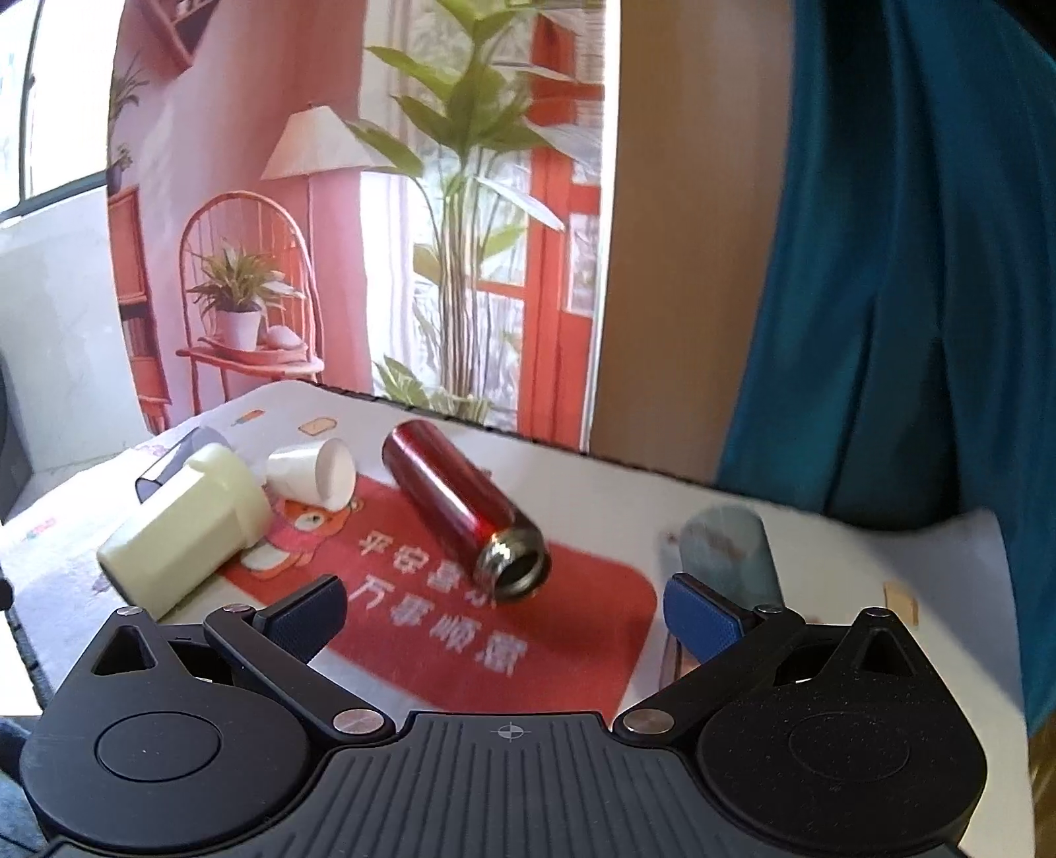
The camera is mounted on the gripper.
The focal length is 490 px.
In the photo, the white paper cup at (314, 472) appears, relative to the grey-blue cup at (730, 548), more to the left.
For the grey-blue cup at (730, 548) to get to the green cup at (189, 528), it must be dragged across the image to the left.
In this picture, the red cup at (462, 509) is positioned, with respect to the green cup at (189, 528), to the right.
